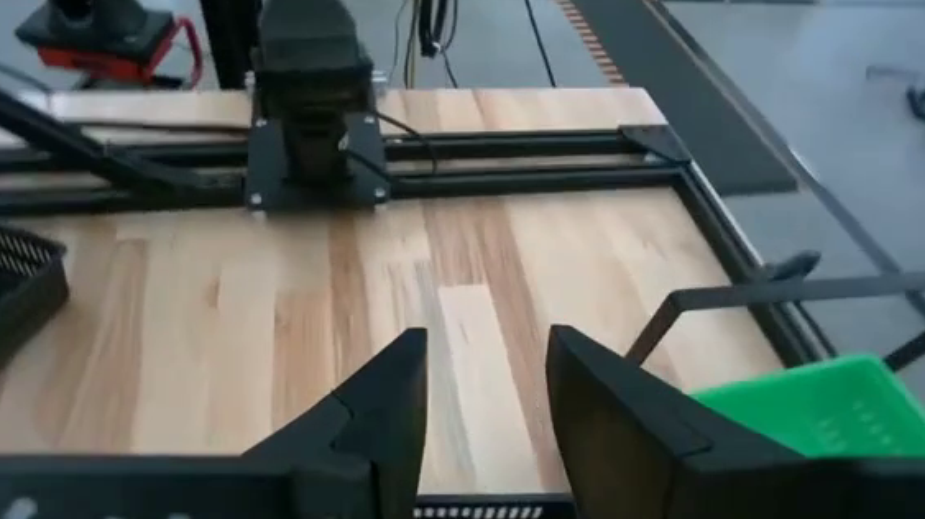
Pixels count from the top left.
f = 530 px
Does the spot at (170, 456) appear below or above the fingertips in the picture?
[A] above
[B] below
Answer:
[B]
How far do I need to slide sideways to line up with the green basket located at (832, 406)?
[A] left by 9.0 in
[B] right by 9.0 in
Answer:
[B]
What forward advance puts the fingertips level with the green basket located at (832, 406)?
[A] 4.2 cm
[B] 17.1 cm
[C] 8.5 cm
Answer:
[B]
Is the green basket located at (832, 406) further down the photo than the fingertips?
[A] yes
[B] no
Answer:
[A]
